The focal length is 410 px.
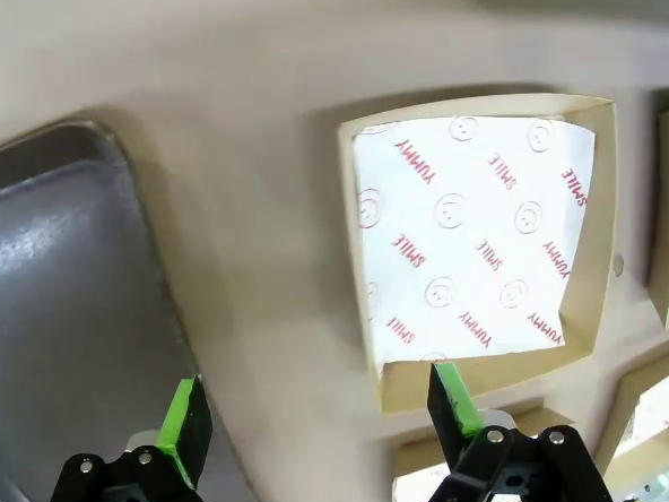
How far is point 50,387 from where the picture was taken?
0.684 feet

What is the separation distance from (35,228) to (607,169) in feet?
0.98

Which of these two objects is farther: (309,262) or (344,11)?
(309,262)

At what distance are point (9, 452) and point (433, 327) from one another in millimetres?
348

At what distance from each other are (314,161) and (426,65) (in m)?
0.07

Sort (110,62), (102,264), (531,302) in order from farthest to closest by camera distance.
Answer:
(531,302) → (102,264) → (110,62)

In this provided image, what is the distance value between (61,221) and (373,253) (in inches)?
6.27

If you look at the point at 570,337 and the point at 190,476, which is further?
the point at 570,337

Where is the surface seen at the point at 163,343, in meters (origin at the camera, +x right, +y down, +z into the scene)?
(-0.091, 0.049, 0.202)

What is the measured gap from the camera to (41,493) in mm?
252

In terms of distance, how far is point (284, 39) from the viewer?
0.16 meters

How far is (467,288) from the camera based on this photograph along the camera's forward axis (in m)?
0.21

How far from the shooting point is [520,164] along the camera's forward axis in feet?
0.61

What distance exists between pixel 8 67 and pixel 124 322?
153mm

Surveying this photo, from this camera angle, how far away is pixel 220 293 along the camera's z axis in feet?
0.65

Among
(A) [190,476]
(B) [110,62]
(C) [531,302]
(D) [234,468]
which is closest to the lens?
(A) [190,476]

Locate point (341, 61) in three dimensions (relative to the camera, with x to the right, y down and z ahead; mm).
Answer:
(4, -82, 165)

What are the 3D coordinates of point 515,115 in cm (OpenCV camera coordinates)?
(8.8, -6.5, 17.8)

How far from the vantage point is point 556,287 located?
8.45 inches

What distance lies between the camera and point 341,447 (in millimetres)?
243

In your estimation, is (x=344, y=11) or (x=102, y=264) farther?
(x=102, y=264)

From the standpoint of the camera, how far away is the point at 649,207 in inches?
7.97

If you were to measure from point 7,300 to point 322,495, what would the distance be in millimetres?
250
